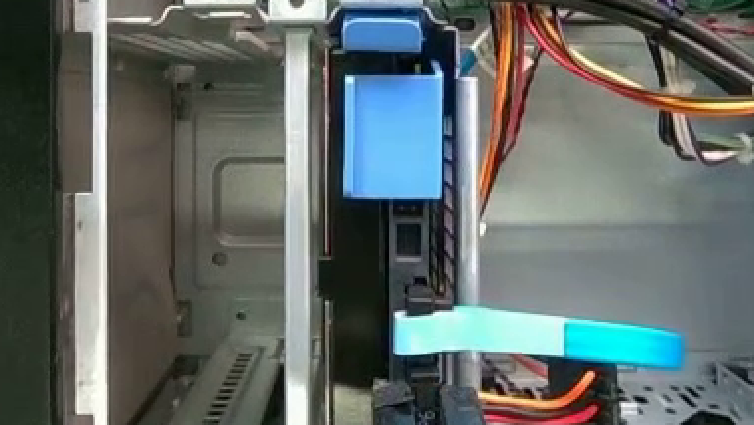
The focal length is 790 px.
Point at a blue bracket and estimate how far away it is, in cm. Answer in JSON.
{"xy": [465, 326], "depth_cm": 16.6}
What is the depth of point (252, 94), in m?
0.32
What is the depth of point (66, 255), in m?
0.15
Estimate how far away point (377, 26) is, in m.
0.16
